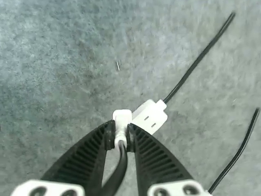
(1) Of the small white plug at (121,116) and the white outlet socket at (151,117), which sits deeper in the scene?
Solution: The white outlet socket
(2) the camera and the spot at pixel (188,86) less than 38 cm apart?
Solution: Yes
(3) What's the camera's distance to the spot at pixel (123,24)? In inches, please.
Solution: 7.8 in
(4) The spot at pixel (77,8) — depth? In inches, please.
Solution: 7.4 in
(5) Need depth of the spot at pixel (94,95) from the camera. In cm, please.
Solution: 20.7 cm
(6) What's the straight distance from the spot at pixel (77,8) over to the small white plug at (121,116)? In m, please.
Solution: 0.122 m
